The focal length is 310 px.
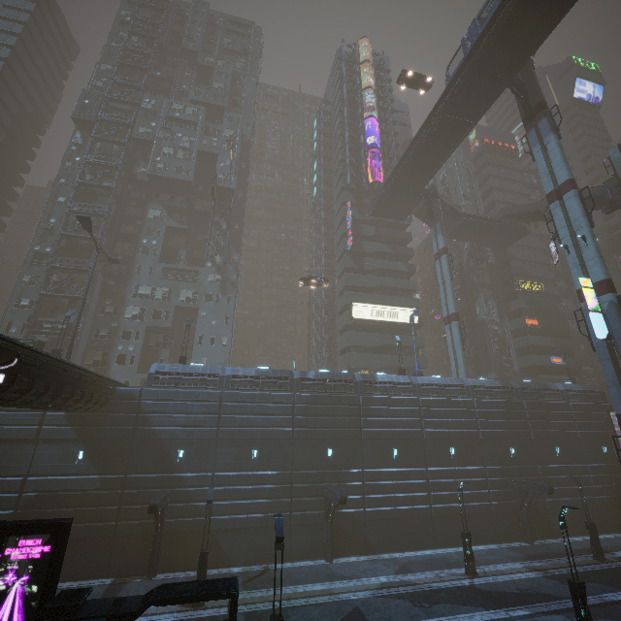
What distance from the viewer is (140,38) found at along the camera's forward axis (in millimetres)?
55531

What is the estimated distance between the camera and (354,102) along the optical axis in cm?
5603

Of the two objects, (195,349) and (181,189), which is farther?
(181,189)

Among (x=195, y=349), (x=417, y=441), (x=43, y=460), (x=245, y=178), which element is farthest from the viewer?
(x=245, y=178)

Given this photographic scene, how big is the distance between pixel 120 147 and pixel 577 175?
90.7 m

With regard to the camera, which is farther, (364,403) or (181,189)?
(181,189)

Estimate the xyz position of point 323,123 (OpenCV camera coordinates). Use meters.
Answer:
(2.59, -36.88, 61.31)

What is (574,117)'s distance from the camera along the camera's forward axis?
234 feet

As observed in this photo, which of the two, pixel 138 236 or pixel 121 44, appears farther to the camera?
pixel 121 44

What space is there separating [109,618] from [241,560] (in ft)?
47.2

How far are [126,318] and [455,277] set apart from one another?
52.4 meters

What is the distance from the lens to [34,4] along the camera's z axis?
5225 cm

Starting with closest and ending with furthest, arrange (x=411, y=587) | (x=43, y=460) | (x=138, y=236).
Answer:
(x=411, y=587) → (x=43, y=460) → (x=138, y=236)

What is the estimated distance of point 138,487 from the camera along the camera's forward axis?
71.8 ft

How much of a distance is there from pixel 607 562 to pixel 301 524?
2301cm

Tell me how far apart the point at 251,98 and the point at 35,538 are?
6579 centimetres

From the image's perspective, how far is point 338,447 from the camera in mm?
26203

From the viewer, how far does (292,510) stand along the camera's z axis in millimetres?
23703

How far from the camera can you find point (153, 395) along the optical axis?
24.0 meters

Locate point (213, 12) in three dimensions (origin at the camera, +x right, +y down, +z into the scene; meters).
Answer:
(-19.46, -60.15, 62.59)

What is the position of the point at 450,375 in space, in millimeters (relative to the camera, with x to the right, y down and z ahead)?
(24723, 11549, 54750)

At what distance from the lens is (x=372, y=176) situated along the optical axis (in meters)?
54.0

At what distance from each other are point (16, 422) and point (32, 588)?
52.4 ft
